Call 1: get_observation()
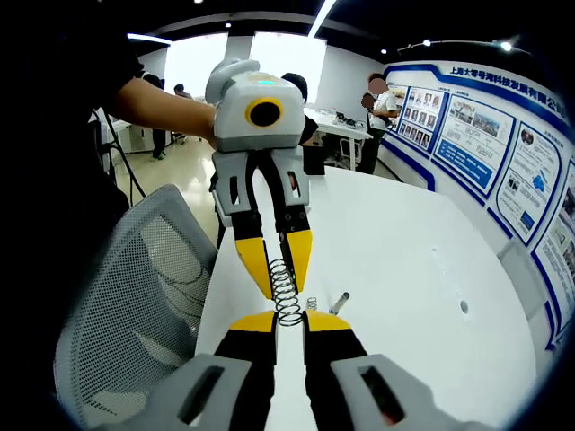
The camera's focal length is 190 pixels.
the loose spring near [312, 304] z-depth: 30 cm.
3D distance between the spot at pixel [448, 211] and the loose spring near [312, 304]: 91 cm.
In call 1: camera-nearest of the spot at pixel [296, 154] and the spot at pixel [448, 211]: The spot at pixel [296, 154].
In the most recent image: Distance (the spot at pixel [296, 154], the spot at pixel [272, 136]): 3 cm.
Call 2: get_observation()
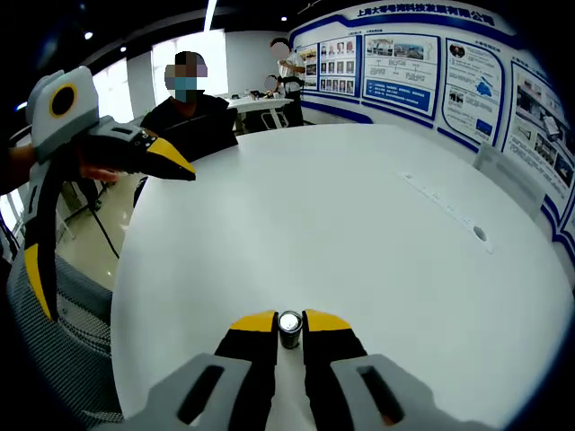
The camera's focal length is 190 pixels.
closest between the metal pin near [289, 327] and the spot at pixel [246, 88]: The metal pin near [289, 327].
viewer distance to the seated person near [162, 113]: 55 cm.
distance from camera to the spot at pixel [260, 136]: 59 cm.
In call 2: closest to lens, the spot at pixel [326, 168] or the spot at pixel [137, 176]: The spot at pixel [326, 168].
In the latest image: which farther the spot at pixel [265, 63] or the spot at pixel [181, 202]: The spot at pixel [265, 63].
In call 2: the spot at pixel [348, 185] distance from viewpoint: 34 cm.
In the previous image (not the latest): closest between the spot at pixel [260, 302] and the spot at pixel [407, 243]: The spot at pixel [260, 302].
